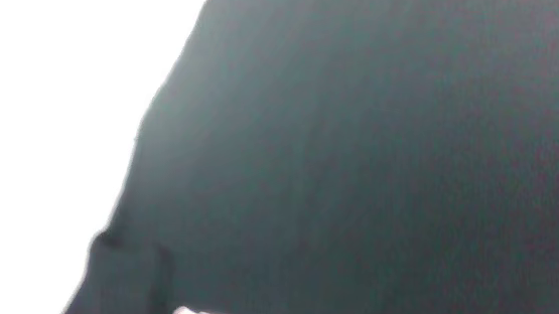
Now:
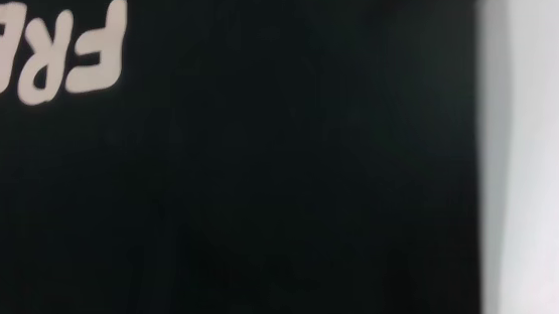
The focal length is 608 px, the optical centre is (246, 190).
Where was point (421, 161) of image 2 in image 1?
out of view
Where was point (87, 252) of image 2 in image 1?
out of view
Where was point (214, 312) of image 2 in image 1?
out of view
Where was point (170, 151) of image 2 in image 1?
out of view
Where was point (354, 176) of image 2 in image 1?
out of view
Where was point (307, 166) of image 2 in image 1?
out of view
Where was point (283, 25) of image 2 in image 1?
out of view
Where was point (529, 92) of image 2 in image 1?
out of view
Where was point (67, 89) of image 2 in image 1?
out of view
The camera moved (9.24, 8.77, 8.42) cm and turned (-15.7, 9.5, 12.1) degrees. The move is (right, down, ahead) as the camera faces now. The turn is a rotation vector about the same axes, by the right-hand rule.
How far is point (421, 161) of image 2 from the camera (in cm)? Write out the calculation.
Same point in image 1: out of view, so can't triangulate
Estimated depth ≈ 21.3 cm
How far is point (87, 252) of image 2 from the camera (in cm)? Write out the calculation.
Same point in image 1: out of view, so can't triangulate
Estimated depth ≈ 27.9 cm
